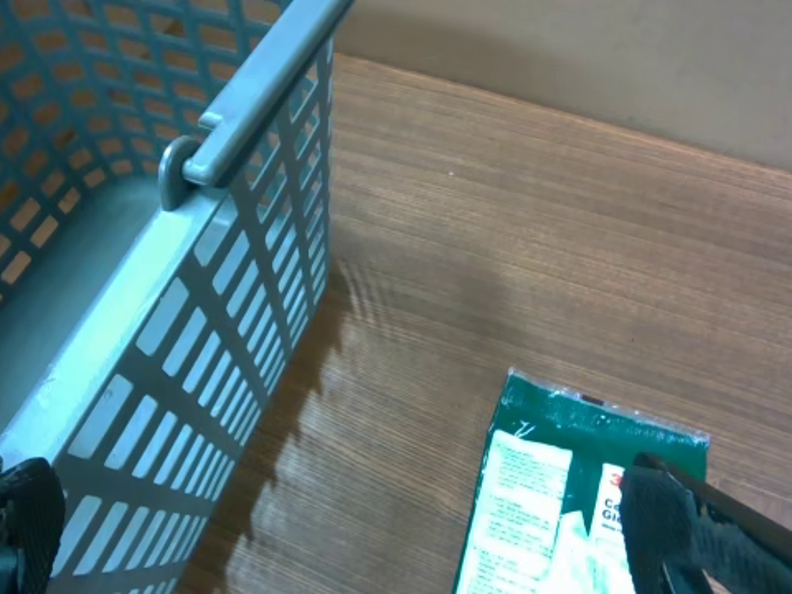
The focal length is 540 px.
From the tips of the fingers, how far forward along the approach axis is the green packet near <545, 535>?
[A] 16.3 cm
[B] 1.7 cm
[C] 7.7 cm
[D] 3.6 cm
A
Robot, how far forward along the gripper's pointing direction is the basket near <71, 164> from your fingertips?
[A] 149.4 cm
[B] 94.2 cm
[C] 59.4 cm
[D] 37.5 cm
D
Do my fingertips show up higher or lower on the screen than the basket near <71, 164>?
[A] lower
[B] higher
A
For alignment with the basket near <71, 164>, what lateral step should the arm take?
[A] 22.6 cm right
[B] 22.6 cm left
B
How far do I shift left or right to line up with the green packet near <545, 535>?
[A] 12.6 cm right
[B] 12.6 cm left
A
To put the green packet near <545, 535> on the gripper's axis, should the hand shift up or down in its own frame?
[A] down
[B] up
A
